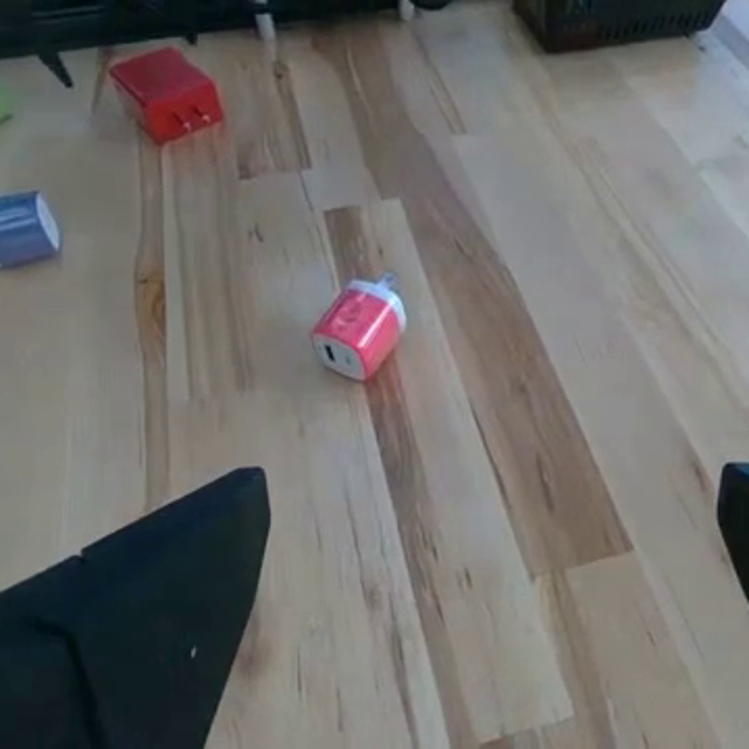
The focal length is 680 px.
### how wide would u say the red plug block at pixel x=169, y=92 is
[centimetres]
5.2 cm

### What distance separates the red plug block at pixel x=169, y=92 from the camera, in centimetres?
40.4 cm

